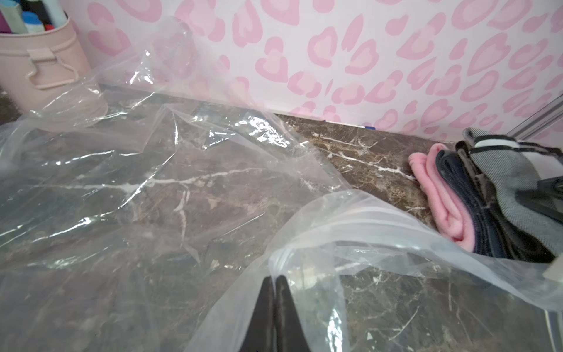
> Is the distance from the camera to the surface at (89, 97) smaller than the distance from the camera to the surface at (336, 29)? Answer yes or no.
yes
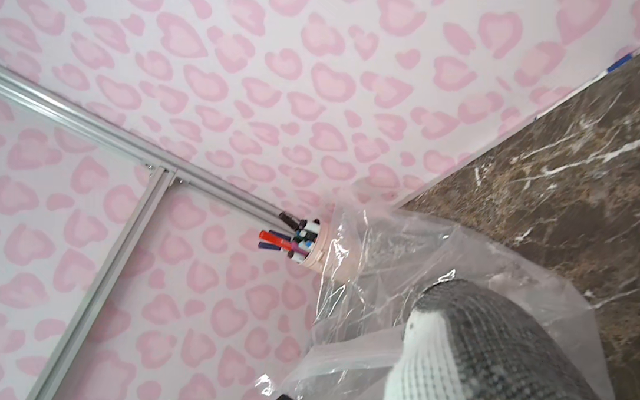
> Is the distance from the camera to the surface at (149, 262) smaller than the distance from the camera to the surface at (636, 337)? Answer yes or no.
no
